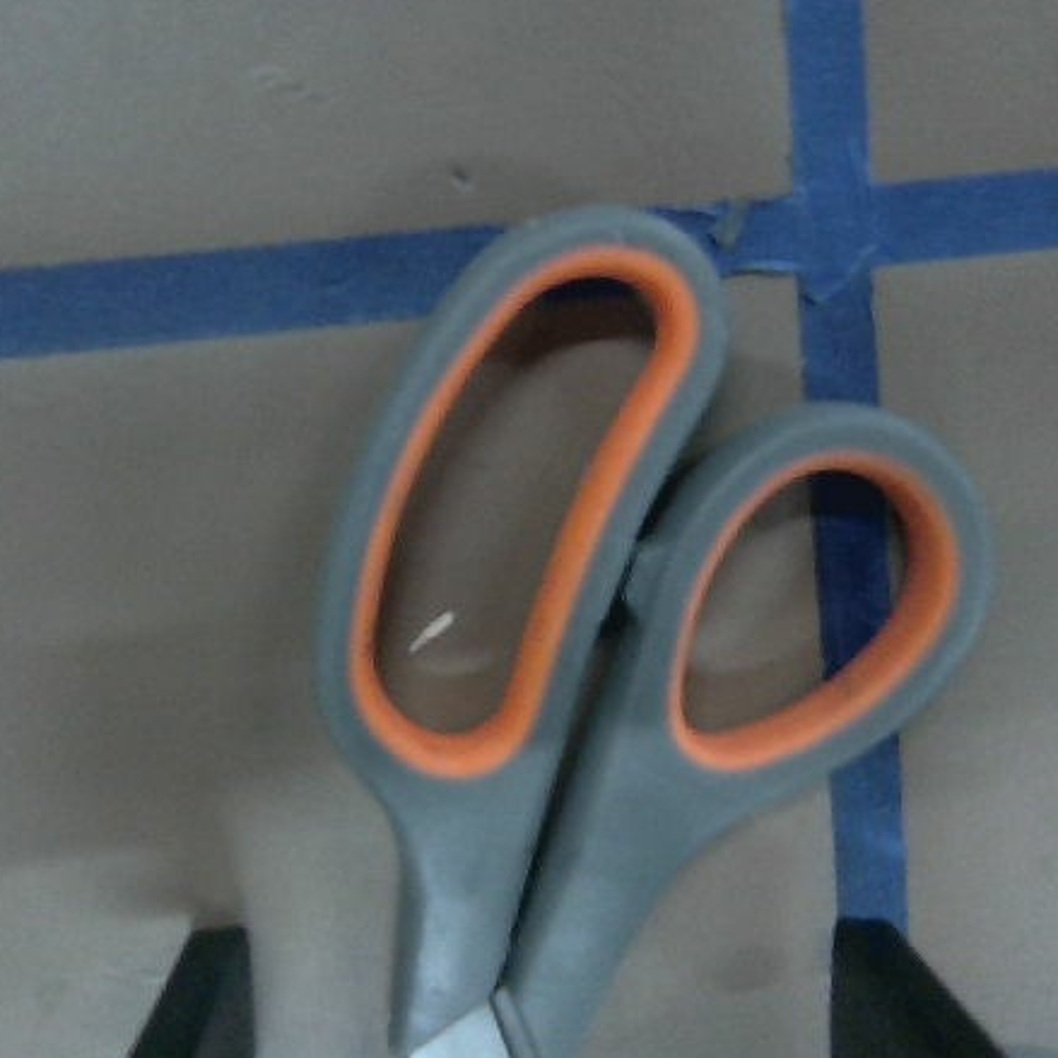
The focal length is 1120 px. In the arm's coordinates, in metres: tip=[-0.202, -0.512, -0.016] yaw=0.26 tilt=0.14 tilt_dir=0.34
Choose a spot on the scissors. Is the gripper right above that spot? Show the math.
Scissors: pixel (594, 825)
Going straight down, the gripper lands at: (533, 965)
Gap right in the image ≈ 0.005 m
Gap up in the image ≈ 0.026 m
Image right, in the arm's axes = (cos(yaw), sin(yaw)) = (cos(0.26), sin(0.26)) = (0.966, 0.257)
Image up, in the arm's axes = (-sin(yaw), cos(yaw)) = (-0.257, 0.966)
Move = gap right · image right + gap up · image up = 0.005 · (0.966, 0.257) + 0.026 · (-0.257, 0.966) = (-0.002, 0.026) m
Target = tip + move = (-0.202, -0.512) + (-0.002, 0.026) = (-0.204, -0.486) m
Distance to move = √((-0.002)² + 0.026²) = 0.026 m
Lined up (within 0.02 m)? 0.026 ≥ 0.02, so no
